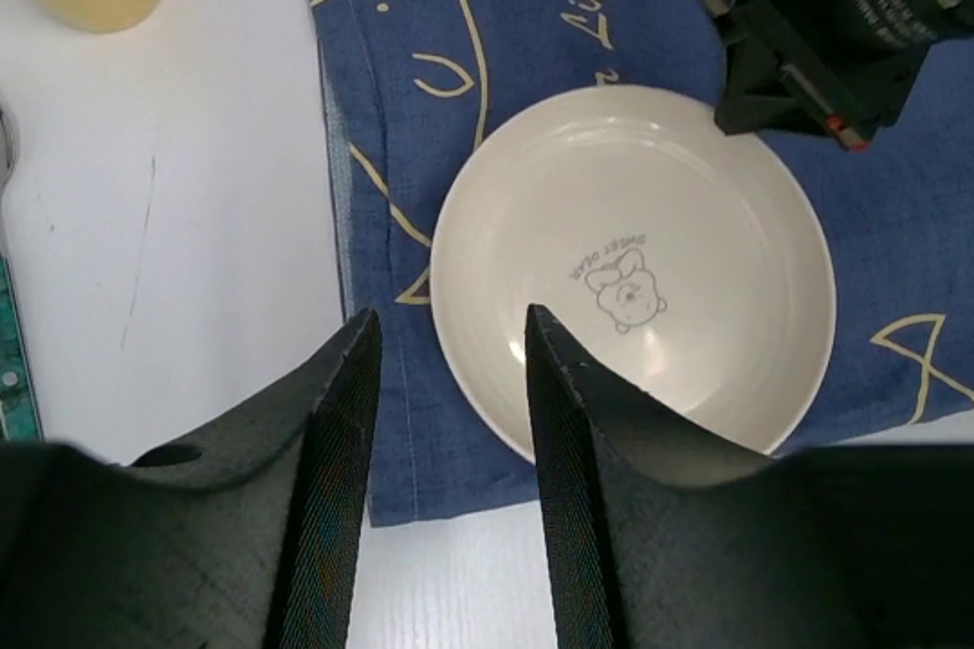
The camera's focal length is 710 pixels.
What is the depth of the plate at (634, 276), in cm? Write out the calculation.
Physical size ~ 19.9 cm
Edge pixels: (432, 276), (831, 265)
Apparent size = sqrt((831 - 432)**2 + (276 - 265)**2) = 399 px
Depth = focal length * physical size / apparent size = 710 * 19.9 / 399 = 35.4 cm
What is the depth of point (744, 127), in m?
0.34
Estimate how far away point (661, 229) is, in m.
0.37
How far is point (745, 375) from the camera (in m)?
0.35
